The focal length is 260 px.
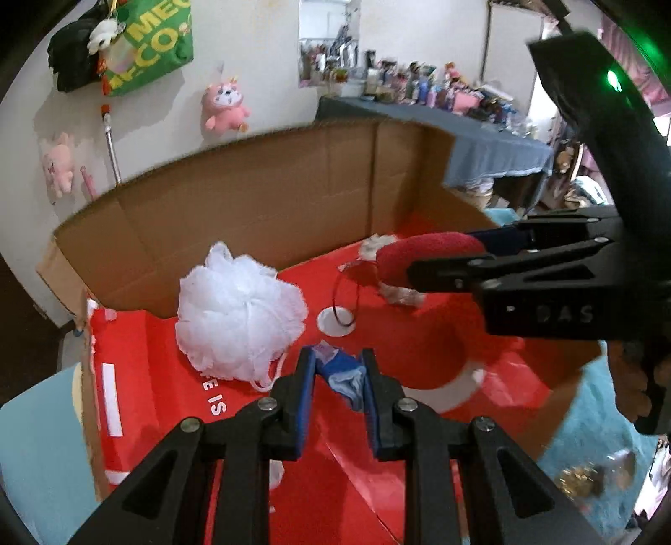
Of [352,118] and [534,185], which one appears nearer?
[352,118]

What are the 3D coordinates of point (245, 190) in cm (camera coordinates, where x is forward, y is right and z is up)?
(17.5, -6.8, 7.6)

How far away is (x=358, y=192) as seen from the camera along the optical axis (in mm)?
231

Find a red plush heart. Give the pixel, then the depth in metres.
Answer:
(423, 252), 0.142 metres

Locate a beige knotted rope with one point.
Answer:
(378, 245)

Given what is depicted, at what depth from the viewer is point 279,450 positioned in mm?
66

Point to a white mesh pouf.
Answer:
[238,310]

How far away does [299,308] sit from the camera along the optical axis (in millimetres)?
182

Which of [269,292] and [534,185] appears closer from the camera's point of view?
[269,292]

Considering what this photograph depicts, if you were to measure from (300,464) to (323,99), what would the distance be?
1.234 m

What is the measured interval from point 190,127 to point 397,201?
0.984 metres

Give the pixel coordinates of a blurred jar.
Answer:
[596, 474]

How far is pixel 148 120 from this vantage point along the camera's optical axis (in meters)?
0.623

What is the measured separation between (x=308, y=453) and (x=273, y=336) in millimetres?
84

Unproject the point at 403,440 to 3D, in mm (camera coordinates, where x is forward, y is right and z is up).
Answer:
(67, 20, -45)

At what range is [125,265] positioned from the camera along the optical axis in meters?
0.152

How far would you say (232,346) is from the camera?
5.73 inches

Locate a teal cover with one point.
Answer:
(37, 419)

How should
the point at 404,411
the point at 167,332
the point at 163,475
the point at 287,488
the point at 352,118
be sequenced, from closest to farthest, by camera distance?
the point at 163,475, the point at 404,411, the point at 287,488, the point at 167,332, the point at 352,118

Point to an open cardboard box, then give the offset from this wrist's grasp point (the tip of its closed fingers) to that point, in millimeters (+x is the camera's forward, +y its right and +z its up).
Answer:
(251, 201), offset (53, -66, 105)

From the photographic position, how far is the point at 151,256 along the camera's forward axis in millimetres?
163

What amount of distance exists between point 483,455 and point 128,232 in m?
0.229

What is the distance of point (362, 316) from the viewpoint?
0.733 ft
